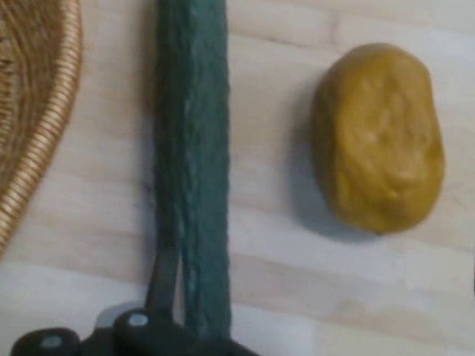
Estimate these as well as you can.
The width of the potato is 6.1 cm.
The range from the camera to the cucumber is 32.2 cm.
The length of the potato is about 9.2 cm.
The distance separating the cucumber at pixel (191, 107) and the potato at pixel (379, 137) is roughly 8.9 cm.
